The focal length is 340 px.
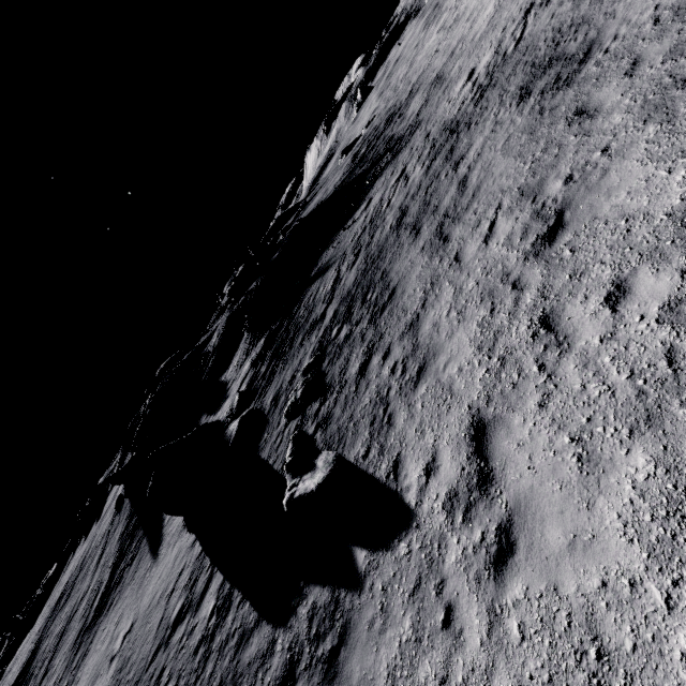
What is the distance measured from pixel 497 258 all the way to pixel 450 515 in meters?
5.55

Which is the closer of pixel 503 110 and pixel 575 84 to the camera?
pixel 575 84

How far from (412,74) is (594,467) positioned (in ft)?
166

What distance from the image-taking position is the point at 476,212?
9.74m

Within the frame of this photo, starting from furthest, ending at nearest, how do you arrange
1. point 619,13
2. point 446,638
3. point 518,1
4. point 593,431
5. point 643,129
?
point 518,1, point 619,13, point 643,129, point 446,638, point 593,431

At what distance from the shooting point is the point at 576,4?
10.9 m

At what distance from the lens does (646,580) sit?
3350 mm

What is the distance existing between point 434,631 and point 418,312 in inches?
276

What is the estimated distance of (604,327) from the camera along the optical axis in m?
4.97

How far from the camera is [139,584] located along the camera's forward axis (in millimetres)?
19250

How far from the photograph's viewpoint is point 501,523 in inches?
192

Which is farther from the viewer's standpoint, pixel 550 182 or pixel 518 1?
pixel 518 1

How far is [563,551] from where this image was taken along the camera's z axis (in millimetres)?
4062

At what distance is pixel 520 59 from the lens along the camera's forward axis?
12.7 meters

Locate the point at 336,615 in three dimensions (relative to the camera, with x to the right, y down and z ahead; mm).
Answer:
(-135, 5288, 6648)

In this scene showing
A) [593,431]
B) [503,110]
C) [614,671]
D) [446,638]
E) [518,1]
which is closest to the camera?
[614,671]

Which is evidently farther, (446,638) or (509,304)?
(509,304)

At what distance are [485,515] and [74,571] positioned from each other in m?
67.7

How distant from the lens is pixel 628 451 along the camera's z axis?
157 inches

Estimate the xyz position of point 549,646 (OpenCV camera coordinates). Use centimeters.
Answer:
(225, 332, 374)

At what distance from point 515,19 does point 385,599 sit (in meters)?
22.6

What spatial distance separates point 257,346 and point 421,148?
53.1 feet

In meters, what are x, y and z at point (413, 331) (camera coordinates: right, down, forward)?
(1.94, -0.31, 9.49)
